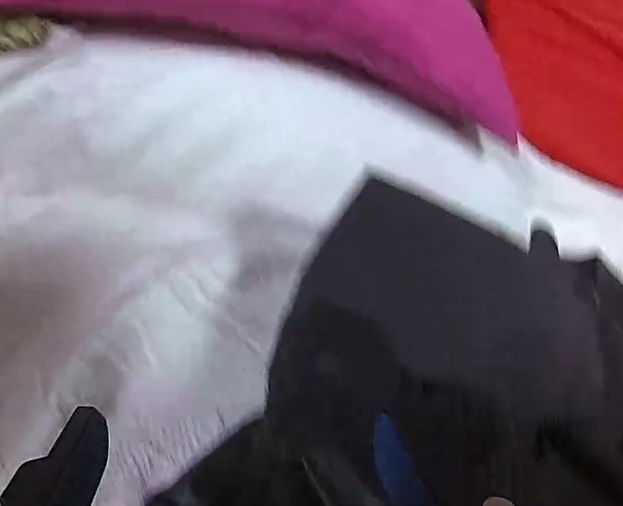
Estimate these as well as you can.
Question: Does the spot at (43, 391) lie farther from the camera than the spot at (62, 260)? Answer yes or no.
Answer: No

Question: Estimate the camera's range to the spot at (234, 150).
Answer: 29.5 centimetres

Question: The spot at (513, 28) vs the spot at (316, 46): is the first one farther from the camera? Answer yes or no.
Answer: Yes

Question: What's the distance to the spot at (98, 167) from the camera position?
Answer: 28.4 centimetres

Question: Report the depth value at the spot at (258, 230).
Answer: 30.0 centimetres

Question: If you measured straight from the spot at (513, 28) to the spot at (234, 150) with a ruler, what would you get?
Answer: 45.7 centimetres

